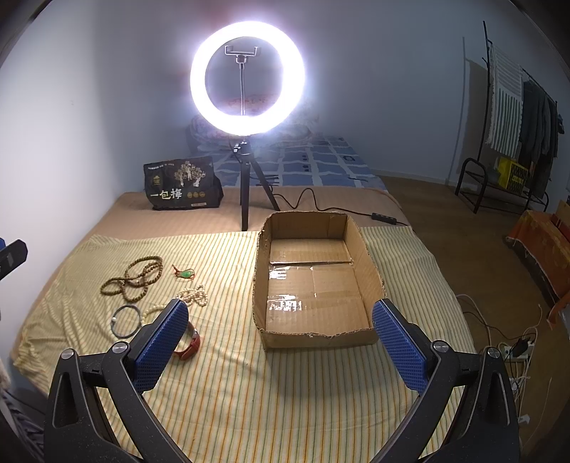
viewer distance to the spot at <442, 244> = 928 mm
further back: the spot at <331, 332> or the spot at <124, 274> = The spot at <124, 274>
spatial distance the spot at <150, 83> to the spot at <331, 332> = 1150 mm
